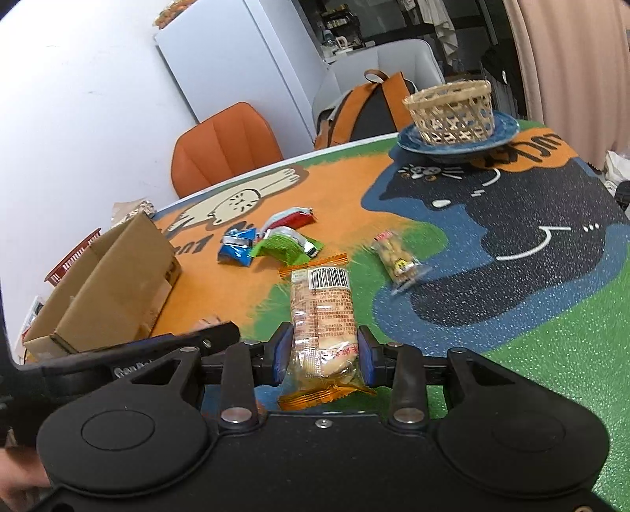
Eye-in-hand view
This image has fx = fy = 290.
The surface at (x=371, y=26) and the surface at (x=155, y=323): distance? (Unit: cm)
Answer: 330.6 cm
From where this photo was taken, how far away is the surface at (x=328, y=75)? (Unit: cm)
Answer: 85.7 cm
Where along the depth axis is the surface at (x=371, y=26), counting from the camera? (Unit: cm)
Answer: 233.4 cm
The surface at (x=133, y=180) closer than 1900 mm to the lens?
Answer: yes
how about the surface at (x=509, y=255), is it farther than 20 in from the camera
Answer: no
